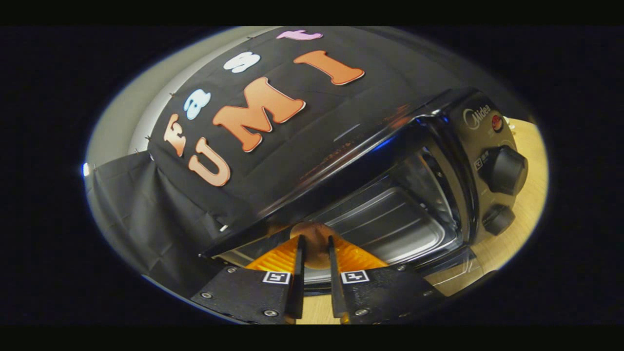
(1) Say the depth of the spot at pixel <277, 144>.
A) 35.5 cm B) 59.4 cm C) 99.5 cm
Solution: B
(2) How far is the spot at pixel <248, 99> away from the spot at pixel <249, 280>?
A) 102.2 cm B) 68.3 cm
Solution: B
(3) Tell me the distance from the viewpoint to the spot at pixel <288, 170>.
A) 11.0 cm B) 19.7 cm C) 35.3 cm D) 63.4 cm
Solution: D
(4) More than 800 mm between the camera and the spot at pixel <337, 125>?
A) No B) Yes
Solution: A
